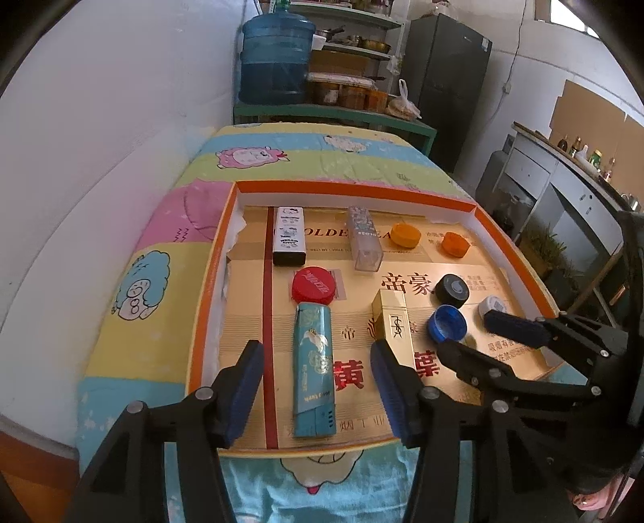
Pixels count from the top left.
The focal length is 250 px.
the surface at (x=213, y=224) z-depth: 224 millimetres
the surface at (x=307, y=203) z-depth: 248 millimetres
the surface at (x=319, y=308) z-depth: 153 millimetres
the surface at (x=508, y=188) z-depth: 1068 millimetres
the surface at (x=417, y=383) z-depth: 83 millimetres
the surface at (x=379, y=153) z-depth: 437 millimetres
